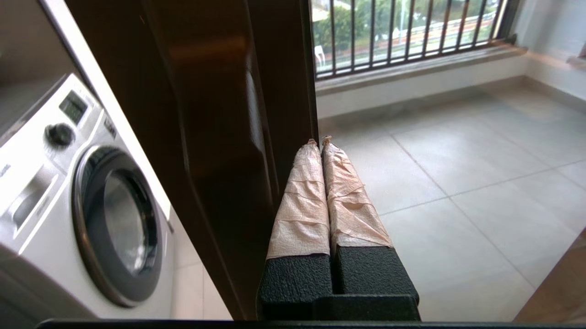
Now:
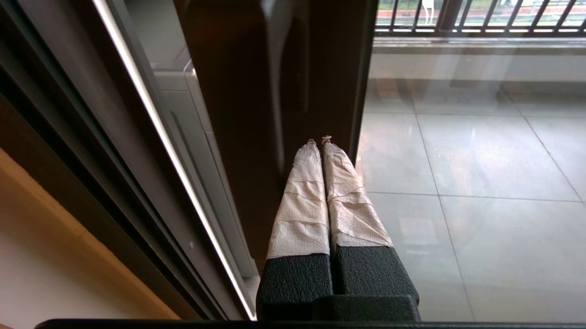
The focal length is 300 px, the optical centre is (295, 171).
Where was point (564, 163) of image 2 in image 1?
[428, 167]
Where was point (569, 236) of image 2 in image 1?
[445, 232]
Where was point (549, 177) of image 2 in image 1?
[420, 183]
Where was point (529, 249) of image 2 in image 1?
[416, 255]
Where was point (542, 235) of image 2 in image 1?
[424, 238]
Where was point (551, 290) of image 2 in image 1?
[440, 289]
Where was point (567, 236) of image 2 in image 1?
[443, 232]
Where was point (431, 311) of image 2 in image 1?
out of view
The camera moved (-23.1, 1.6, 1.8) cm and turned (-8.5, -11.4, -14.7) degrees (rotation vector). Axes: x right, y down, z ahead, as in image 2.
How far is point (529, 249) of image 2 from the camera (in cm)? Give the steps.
Same point in image 1: (416, 255)
Lens distortion: small
Corrected for the turn = (416, 255) rotated by (8.5, 11.4, 14.7) degrees = (463, 252)
Disparity in x = 463 - 529 = -66 px
Pixels from centre = 463 - 295 = 168 px
Depth = (focal length * move right - pixels from centre * move ahead) / disparity = (300 * (-23.1) - 168 * 1.8) / (-66) = (-6930 - 302.4) / (-66) = -7232.4 / (-66) = 109.6 cm
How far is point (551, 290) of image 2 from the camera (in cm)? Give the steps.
Same point in image 1: (440, 289)
Lens distortion: small
Corrected for the turn = (440, 289) rotated by (8.5, 11.4, 14.7) degrees = (477, 292)
Disparity in x = 477 - 551 = -74 px
Pixels from centre = 477 - 295 = 182 px
Depth = (focal length * move right - pixels from centre * move ahead) / disparity = (300 * (-23.1) - 182 * 1.8) / (-74) = (-6930 - 327.6) / (-74) = -7257.6 / (-74) = 98.1 cm
